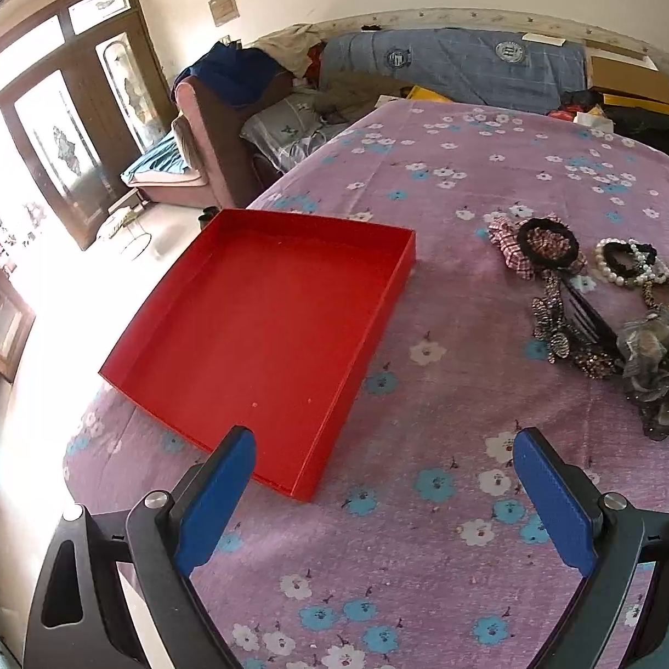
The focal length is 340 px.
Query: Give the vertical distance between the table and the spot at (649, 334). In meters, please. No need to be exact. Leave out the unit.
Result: 0.06
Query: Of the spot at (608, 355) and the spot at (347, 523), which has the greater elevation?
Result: spot at (608, 355)
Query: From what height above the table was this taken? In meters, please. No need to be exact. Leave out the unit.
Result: 0.22
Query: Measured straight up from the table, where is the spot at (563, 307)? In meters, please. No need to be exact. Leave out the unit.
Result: 0.03
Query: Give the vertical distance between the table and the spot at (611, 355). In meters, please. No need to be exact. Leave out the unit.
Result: 0.03
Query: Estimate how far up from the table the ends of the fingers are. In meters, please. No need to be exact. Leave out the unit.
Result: 0.09
